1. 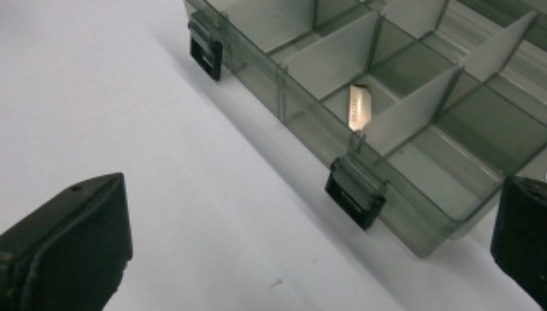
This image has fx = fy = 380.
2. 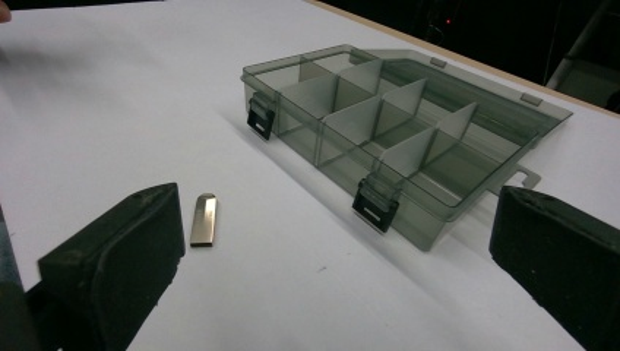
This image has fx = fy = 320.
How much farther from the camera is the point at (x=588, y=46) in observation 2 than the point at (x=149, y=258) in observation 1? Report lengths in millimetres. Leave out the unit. 1089
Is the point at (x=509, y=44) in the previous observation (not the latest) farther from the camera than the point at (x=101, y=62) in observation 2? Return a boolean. false
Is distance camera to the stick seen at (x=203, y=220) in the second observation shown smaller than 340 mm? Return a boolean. true
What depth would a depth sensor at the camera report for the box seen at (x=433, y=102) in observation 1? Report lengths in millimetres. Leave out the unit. 179
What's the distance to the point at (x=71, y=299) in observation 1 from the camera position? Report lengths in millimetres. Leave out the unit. 65
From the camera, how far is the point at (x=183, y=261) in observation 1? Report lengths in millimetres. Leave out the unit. 161
